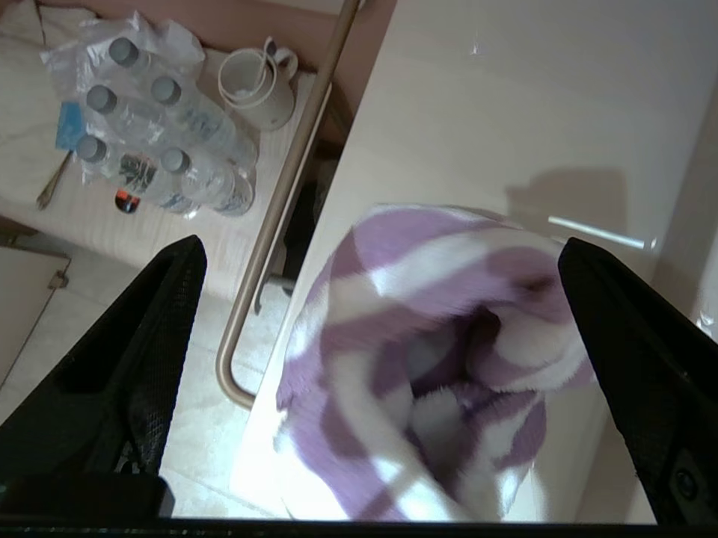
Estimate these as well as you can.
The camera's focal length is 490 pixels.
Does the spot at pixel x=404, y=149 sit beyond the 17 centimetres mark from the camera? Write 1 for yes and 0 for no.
1
